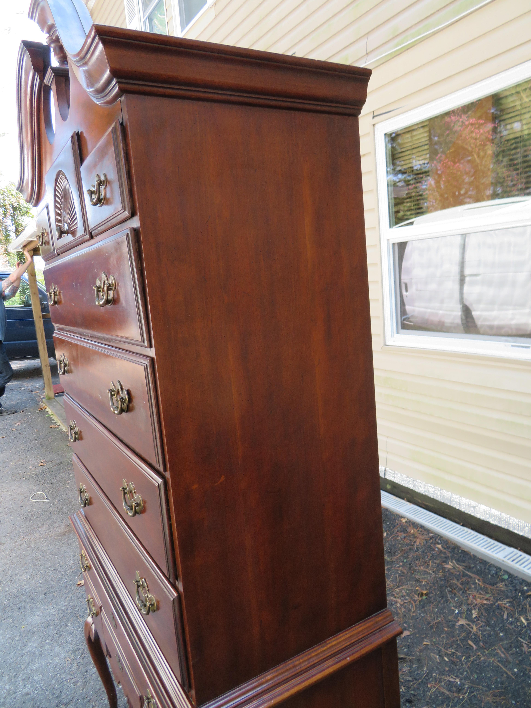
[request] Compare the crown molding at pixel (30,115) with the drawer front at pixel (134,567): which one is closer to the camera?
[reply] The drawer front.
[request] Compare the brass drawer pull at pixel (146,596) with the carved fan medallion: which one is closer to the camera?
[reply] The brass drawer pull.
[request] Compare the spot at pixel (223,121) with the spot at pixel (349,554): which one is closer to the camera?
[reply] The spot at pixel (223,121).
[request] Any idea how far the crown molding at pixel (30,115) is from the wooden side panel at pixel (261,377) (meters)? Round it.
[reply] 1.1 metres.
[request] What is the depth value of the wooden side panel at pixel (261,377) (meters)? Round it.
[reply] 1.1 metres.
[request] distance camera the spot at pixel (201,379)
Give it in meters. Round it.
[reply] 1.1 metres.
